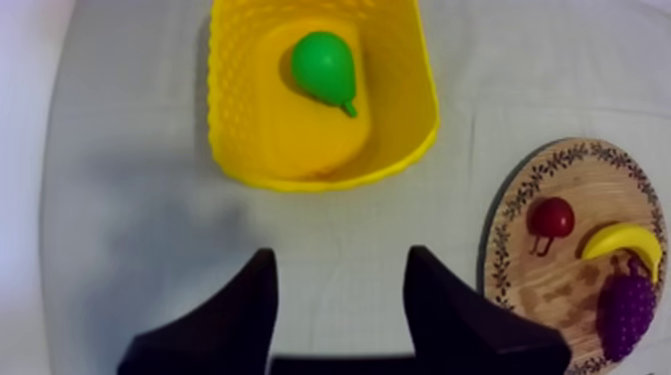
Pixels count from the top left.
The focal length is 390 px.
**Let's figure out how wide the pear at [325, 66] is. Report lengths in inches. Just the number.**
2.6

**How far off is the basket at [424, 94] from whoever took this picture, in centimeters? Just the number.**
32.8

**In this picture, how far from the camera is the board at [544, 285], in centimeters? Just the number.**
41.2

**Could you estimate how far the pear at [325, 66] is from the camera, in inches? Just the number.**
14.5

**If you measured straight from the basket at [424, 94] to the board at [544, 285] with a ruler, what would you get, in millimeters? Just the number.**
281

